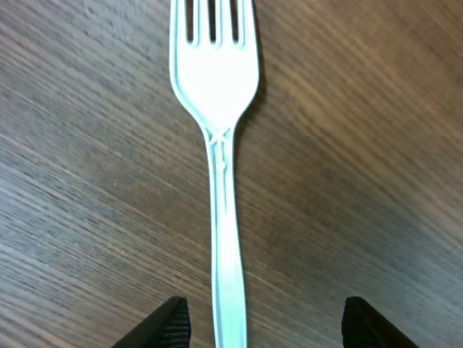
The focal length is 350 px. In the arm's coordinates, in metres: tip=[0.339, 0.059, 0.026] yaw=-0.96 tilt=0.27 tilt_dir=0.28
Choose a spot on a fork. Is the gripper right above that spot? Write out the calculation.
Fork: pixel (213, 64)
Where the gripper would land: (257, 257)
Offset right in the picture ~ -0.015 m
Offset up in the picture ~ 0.069 m
Picture right, in the arm's axes = (cos(yaw), sin(yaw)) = (cos(-0.96), sin(-0.96)) = (0.574, -0.819)
Picture up, in the arm's axes = (-sin(yaw), cos(yaw)) = (0.819, 0.574)
Move = offset right * picture right + offset up * picture up = -0.015 * (0.574, -0.819) + 0.069 * (0.819, 0.574) = (0.048, 0.052) m
Goal = tip + move = (0.339, 0.059) + (0.048, 0.052) = (0.387, 0.111) m
Length of the move = sqrt(0.048**2 + 0.052**2) = 0.071 m
Lined up (within 0.02 m)? 0.071 >= 0.02, so no
